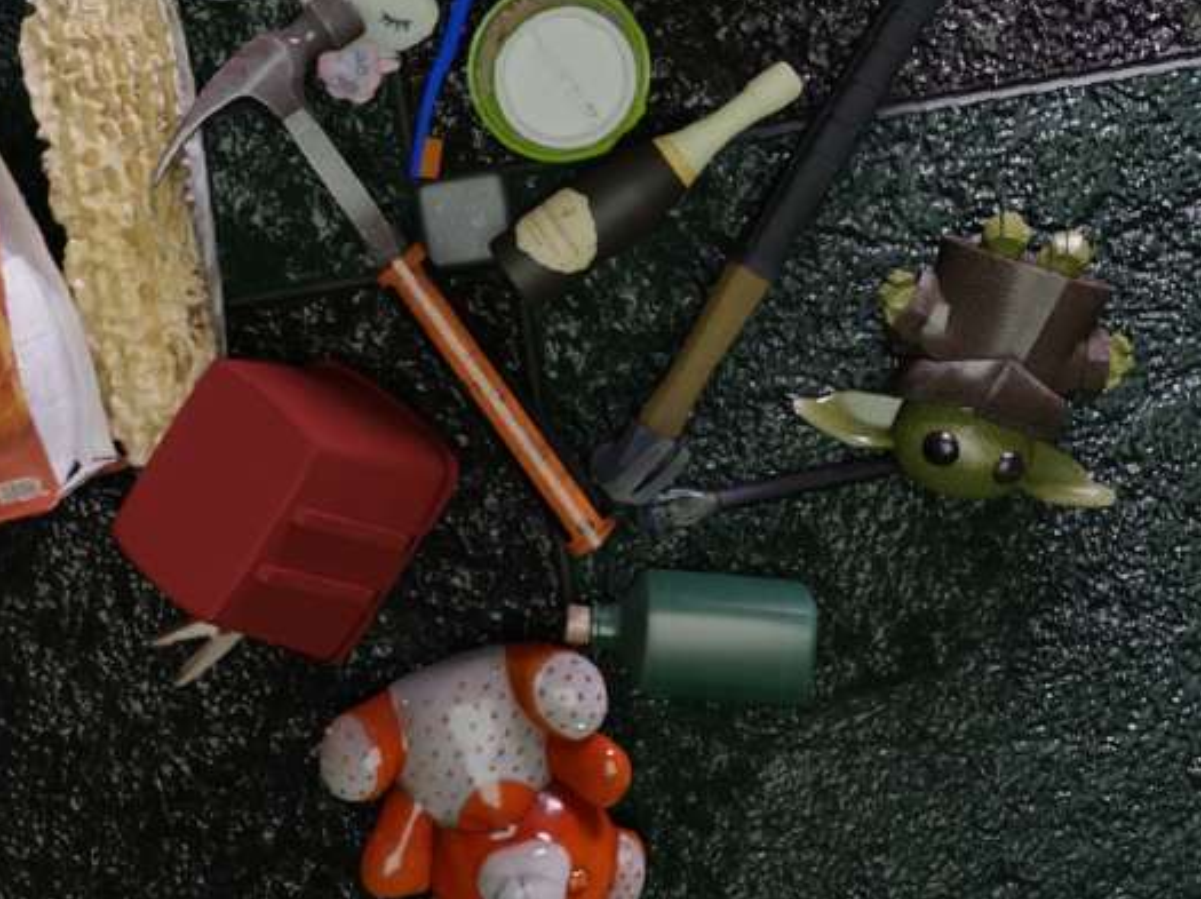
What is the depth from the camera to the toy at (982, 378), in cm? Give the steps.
Opposite edges: (795, 397), (1097, 397)
Physical span across the line of sight ≈ 15.9 cm
Apparent span = 1097 - 795 = 302 px
Focal length ≈ 2100 px
Distance from the camera = focal length · physical span / apparent span = 2100 · 15.9 / 302 = 110.6 cm
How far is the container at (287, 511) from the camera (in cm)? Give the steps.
Opposite edges: (359, 374), (199, 622)
Physical span across the line of sight ≈ 15.8 cm
Apparent span = √((359 - 199)² + (622 - 374)²) = 295 px
Distance from the camera = focal length · physical span / apparent span = 2100 · 15.8 / 295 = 112.5 cm
